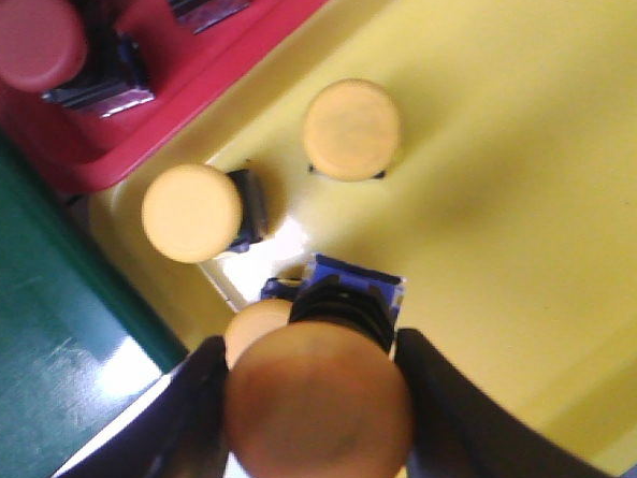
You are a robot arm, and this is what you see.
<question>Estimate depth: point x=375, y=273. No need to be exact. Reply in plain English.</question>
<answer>From the lens, point x=375, y=273 is about 0.14 m away.</answer>
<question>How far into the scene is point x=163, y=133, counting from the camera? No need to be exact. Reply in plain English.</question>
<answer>Point x=163, y=133 has a depth from the camera of 0.25 m.</answer>
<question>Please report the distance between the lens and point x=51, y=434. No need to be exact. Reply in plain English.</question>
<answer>The depth of point x=51, y=434 is 0.21 m.</answer>
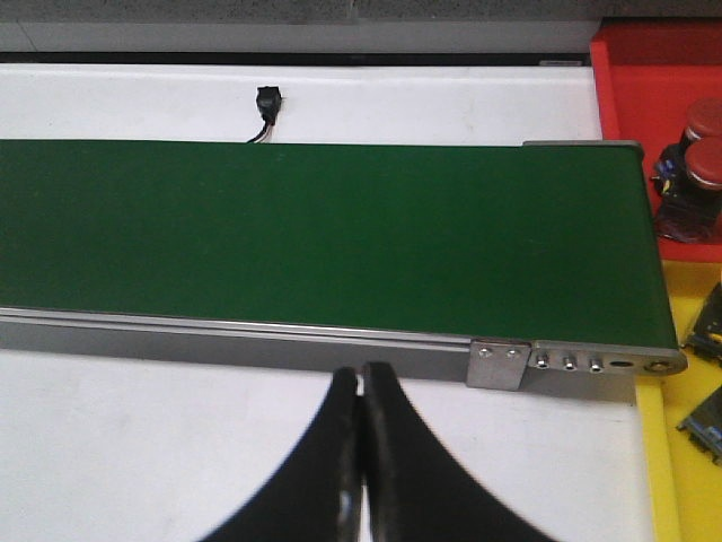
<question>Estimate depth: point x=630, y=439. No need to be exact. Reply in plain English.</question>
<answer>From the lens, point x=630, y=439 is about 0.34 m away.</answer>
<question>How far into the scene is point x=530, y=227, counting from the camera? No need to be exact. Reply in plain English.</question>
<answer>Point x=530, y=227 has a depth from the camera of 0.35 m.</answer>
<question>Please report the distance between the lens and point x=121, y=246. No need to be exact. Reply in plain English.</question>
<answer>The depth of point x=121, y=246 is 0.38 m.</answer>
